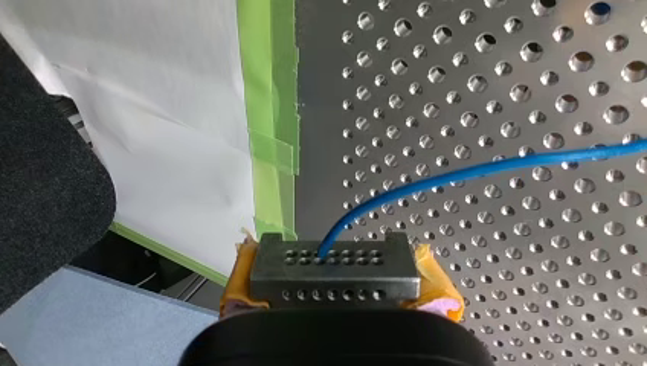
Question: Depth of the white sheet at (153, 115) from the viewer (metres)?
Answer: 0.399 m

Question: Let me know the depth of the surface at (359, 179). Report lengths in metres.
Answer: 0.303 m

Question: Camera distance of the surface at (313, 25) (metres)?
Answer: 0.250 m

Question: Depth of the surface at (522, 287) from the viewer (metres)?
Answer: 0.285 m

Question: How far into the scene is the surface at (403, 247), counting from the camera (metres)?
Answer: 0.120 m

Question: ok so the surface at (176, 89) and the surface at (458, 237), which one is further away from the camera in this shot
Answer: the surface at (176, 89)

